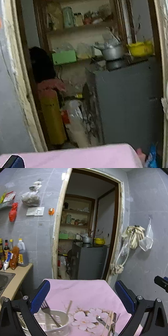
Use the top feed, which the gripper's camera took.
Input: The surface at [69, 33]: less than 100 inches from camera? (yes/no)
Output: yes
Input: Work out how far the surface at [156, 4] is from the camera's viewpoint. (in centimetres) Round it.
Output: 77 centimetres
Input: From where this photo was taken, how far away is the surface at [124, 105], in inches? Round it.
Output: 48 inches
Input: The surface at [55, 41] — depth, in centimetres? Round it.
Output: 208 centimetres
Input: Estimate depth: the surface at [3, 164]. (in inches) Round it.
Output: 21 inches
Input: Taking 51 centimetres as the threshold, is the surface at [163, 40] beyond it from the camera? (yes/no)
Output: yes
